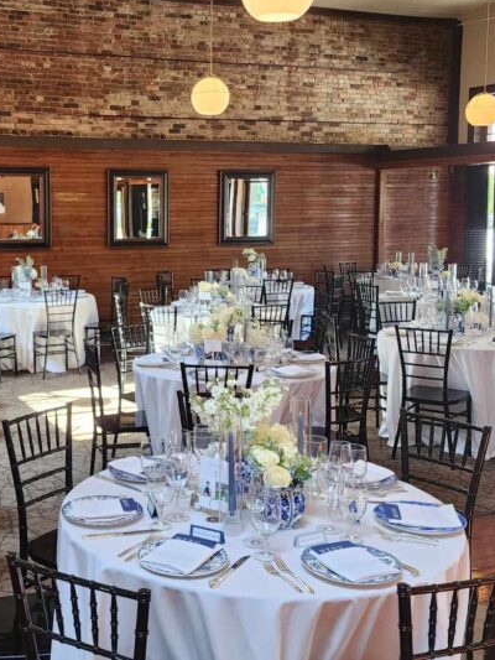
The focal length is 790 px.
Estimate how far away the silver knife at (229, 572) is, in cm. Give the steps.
Edge pixels: (210, 587), (249, 554)
True size parallel to the image plane: about 15.8 cm
Apparent size = sqrt((249 - 210)^2 + (587 - 554)^2) = 51 px
Depth = focal length * true size / apparent size = 790 * 15.8 / 51 = 244.7 cm
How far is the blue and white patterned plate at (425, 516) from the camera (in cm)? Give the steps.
Edge pixels: (373, 514), (467, 522)
True size parallel to the image plane: about 33.5 cm
Apparent size = sqrt((467 - 373)^2 + (522 - 514)^2) = 94 px
Depth = focal length * true size / apparent size = 790 * 33.5 / 94 = 281.5 cm
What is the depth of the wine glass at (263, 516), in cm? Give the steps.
Edge pixels: (261, 482), (263, 560)
True size parallel to the image plane: about 26.4 cm
Apparent size = sqrt((263 - 261)^2 + (560 - 482)^2) = 78 px
Depth = focal length * true size / apparent size = 790 * 26.4 / 78 = 267.4 cm
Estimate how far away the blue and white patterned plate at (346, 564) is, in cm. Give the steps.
Edge pixels: (301, 557), (402, 571)
True size parallel to the image plane: about 32.5 cm
Apparent size = sqrt((402 - 301)^2 + (571 - 557)^2) = 102 px
Depth = focal length * true size / apparent size = 790 * 32.5 / 102 = 251.7 cm
